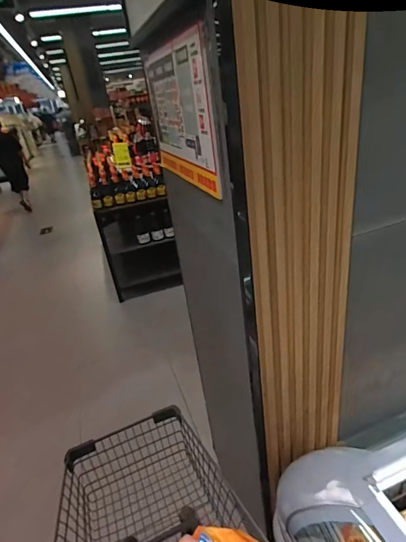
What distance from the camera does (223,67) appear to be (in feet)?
1.577

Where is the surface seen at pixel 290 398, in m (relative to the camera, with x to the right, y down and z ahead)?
(0.198, 0.287, 0.778)

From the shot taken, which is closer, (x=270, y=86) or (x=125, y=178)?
(x=270, y=86)

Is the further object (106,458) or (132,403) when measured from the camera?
(132,403)

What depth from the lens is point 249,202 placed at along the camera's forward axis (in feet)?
1.830

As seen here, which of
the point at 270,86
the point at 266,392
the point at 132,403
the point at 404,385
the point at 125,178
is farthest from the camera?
the point at 125,178

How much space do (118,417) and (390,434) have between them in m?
1.838

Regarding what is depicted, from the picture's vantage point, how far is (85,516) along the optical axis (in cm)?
105.0

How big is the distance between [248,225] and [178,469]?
981 mm

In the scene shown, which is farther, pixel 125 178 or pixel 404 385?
pixel 125 178

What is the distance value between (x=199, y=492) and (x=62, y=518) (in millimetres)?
433

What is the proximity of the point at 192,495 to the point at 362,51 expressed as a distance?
1241mm

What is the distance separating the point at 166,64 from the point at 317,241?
474mm

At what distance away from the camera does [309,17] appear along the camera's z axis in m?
0.476

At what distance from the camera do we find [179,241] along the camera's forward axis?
3.707 ft

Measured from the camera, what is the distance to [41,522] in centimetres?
180.6

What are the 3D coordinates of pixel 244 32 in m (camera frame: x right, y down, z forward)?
(0.055, -0.317, 0.459)

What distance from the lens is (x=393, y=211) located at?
81.5cm

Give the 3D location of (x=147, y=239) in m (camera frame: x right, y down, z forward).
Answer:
(-0.464, -0.257, 2.866)

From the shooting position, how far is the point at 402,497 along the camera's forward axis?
2.962 ft

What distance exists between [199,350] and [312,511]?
66.2cm

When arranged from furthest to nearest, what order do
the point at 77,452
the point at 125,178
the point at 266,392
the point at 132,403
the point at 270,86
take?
the point at 125,178 → the point at 132,403 → the point at 77,452 → the point at 266,392 → the point at 270,86

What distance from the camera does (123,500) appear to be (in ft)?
3.626
